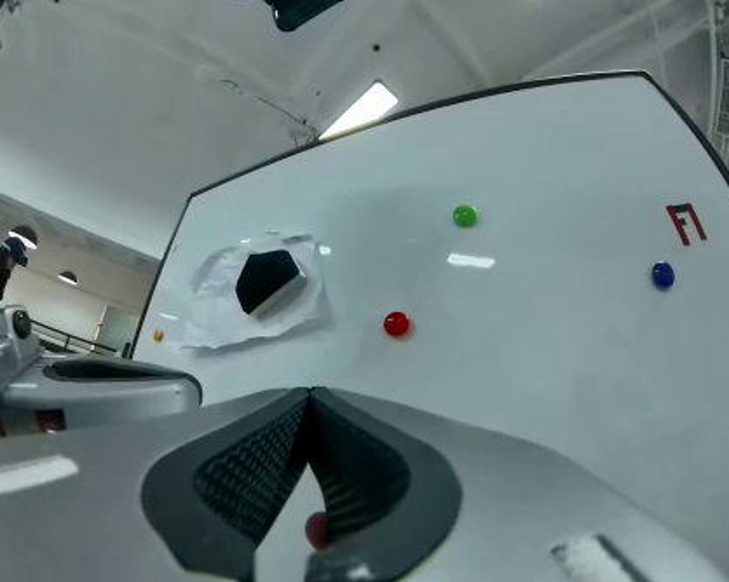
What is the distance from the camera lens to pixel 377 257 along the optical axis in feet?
1.22

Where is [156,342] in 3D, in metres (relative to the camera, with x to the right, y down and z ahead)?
(-0.468, 0.133, 0.484)

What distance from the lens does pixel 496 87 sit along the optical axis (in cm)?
40.3

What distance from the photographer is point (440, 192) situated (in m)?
0.37

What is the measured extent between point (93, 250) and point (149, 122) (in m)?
3.14

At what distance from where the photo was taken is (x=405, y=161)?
41.5cm

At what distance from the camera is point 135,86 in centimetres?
156.2

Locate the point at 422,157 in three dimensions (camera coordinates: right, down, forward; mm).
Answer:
(103, -217, 406)

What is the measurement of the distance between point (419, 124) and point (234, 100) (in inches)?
97.91

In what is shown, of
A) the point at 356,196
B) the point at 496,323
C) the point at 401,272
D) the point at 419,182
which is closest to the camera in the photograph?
the point at 496,323

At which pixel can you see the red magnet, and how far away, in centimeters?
(396, 326), 31.6 centimeters

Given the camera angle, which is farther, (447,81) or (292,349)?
(447,81)

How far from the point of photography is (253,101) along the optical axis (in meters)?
1.95

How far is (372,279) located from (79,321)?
6.47m

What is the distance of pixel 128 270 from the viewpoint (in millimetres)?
3919

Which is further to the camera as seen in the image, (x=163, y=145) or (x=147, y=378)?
(x=163, y=145)

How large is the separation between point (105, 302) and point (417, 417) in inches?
245.78

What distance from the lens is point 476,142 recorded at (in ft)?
1.24
